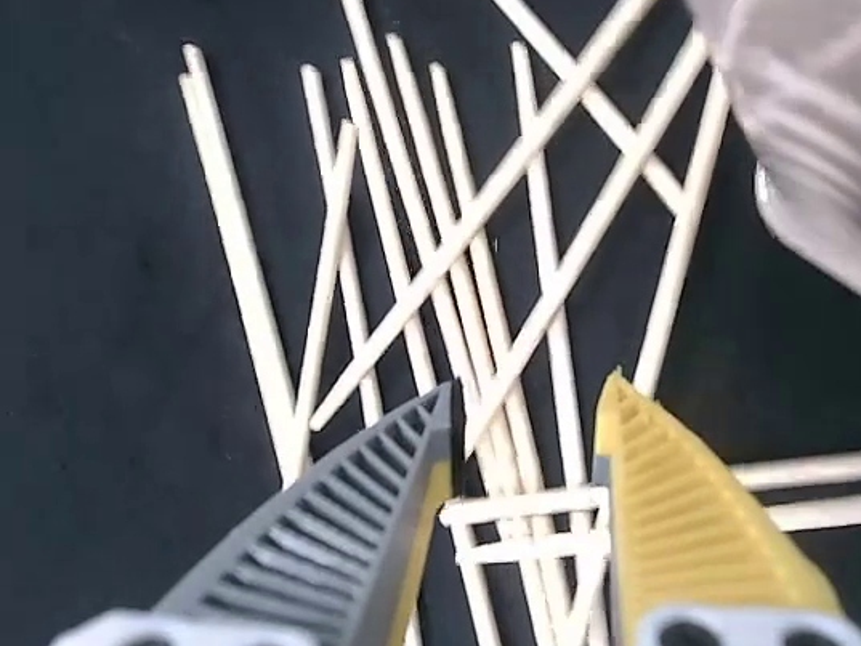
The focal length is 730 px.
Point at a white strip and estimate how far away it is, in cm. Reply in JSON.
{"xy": [198, 93], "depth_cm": 26.8}
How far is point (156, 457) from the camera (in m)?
0.27
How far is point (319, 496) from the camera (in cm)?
10.0
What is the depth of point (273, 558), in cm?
8.8
